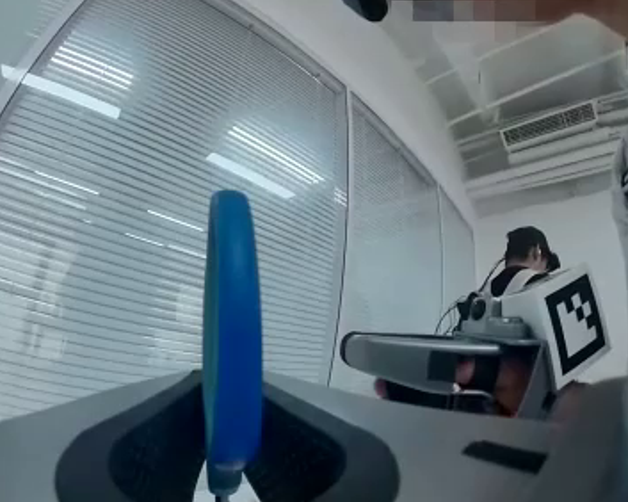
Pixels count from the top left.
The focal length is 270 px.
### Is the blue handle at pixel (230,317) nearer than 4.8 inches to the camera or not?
Yes

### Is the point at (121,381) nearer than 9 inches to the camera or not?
No

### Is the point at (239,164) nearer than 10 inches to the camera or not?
No

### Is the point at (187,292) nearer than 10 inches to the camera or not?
No

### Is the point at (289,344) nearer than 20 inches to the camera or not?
No

